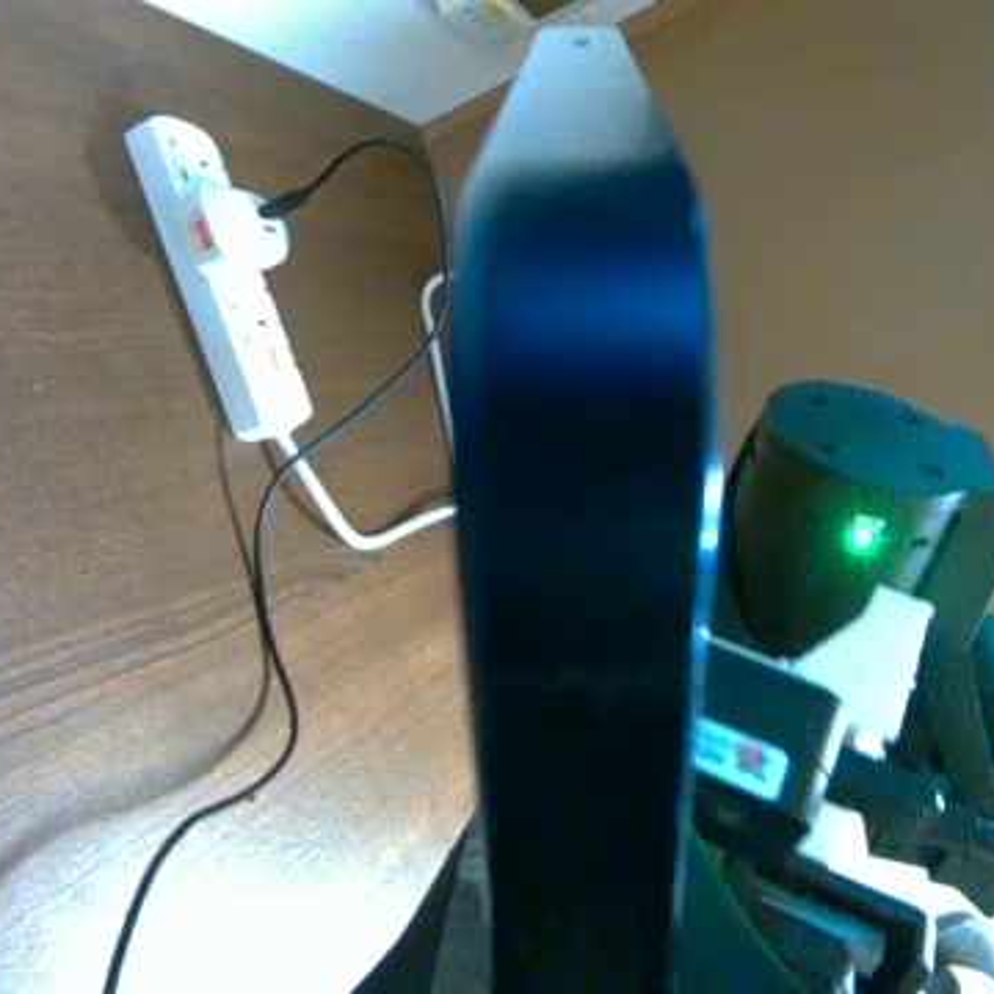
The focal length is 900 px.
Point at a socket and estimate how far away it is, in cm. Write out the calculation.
Location: (227, 244)
Edges: (179, 119), (295, 426)
Size in pixels = √((295 - 179)² + (426 - 119)²) = 328 px
Actual size ≈ 20.6 cm
Distance = focal length × actual size / size in pixels = 900 × 20.6 / 328 = 56.5 cm
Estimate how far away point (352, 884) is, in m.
0.542
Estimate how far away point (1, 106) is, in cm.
47.0
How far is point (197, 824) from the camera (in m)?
0.453
